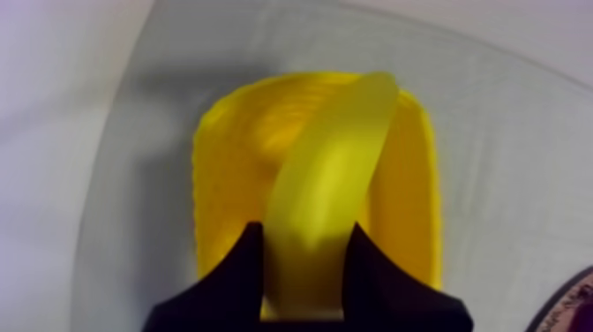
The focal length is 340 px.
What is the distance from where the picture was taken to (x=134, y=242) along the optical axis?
393 mm

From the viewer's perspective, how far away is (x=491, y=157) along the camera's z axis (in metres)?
0.36

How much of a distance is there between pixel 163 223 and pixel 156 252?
3.8 cm

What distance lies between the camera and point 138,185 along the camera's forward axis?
40.3 centimetres

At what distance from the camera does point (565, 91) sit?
0.36 meters

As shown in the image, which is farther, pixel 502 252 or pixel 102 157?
pixel 102 157

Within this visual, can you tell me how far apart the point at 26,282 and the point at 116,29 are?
374 mm

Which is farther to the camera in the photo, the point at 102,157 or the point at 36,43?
the point at 102,157

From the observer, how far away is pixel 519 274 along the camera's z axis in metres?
0.34

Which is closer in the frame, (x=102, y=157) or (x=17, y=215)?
(x=17, y=215)

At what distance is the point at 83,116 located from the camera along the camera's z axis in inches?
15.38

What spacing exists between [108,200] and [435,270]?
39.6 centimetres

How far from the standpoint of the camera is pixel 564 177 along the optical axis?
34.4 centimetres

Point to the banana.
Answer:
[326,177]

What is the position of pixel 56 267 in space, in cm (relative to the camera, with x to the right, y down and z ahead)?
(-33.8, 13.9, 38.0)

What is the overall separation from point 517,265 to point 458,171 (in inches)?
5.55

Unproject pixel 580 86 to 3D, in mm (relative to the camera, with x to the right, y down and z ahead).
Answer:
(414, -121, 358)

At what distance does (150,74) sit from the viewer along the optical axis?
1.344 feet
